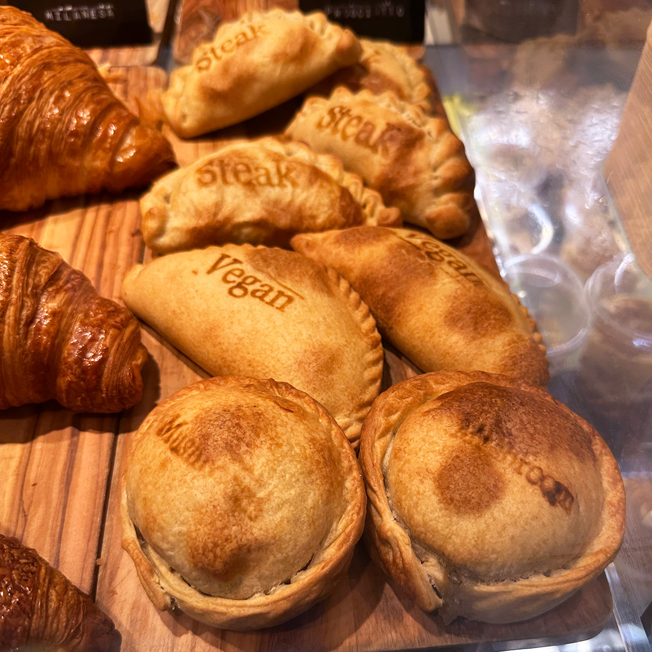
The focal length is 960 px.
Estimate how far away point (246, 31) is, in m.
0.536
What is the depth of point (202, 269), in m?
0.439
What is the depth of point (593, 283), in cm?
45.1
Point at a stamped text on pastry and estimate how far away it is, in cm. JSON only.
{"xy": [245, 174], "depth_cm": 47.3}
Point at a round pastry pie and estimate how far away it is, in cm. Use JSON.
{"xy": [487, 495], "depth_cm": 34.4}
